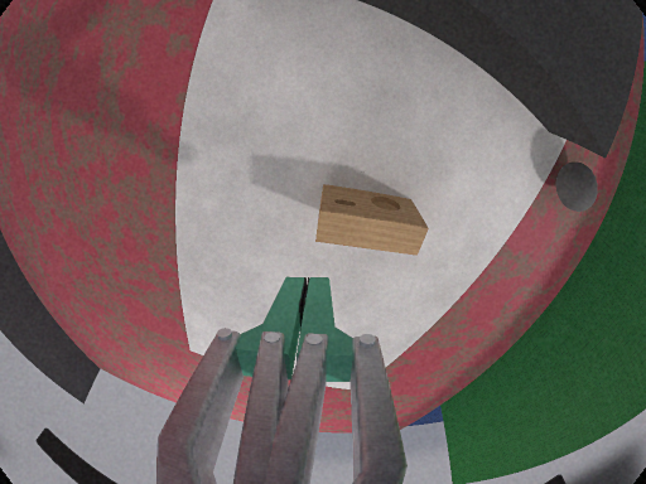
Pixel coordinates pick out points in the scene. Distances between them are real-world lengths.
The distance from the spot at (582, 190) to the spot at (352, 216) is 7 inches.
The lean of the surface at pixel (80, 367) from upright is 0 deg.
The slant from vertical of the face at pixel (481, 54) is 0 deg.
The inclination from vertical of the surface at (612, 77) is 90 deg.
